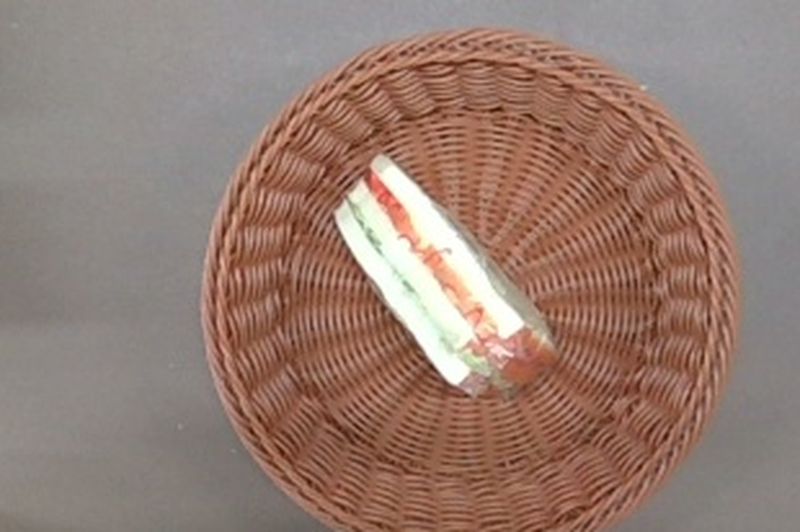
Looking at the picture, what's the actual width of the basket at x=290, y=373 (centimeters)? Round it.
29 centimeters
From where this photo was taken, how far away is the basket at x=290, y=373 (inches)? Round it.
Estimated at 23 inches.
